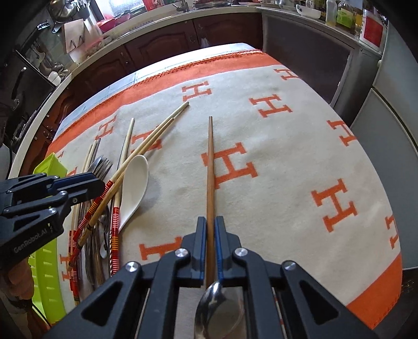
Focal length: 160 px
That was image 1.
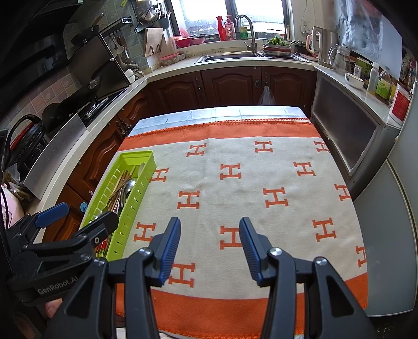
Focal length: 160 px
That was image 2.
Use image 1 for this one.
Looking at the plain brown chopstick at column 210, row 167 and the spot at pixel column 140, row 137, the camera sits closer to the plain brown chopstick at column 210, row 167.
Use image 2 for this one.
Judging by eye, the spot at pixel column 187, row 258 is 24.7 cm from the camera.
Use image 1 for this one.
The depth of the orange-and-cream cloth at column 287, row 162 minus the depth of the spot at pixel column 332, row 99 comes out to -23.0 cm.
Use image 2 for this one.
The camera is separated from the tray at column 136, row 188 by 31.6 cm.
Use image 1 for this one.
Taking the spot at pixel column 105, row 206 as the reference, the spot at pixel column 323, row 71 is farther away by 21.6 cm.
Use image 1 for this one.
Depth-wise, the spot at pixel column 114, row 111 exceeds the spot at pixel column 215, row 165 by 9.3 cm.
